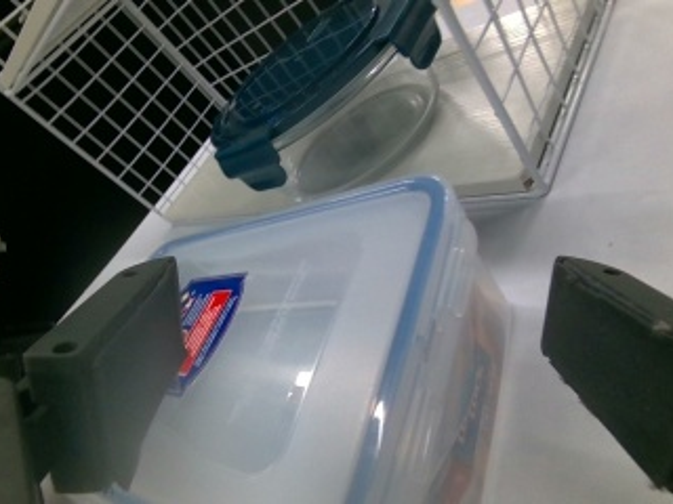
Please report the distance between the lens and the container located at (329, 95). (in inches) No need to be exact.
About 9 in

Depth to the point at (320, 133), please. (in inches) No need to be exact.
About 14 in

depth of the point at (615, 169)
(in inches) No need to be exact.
About 7 in

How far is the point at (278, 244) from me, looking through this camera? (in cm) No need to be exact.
About 17 cm

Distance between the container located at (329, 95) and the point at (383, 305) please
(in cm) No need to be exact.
About 13 cm

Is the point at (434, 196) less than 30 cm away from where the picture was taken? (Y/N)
Y

